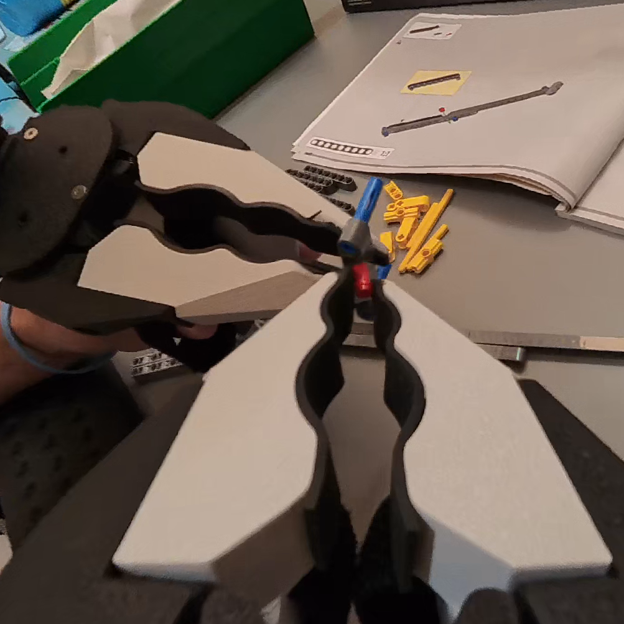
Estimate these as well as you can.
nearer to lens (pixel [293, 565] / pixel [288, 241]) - Pixel [293, 565]
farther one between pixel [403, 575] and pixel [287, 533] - Pixel [403, 575]
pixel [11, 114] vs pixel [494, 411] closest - Pixel [494, 411]
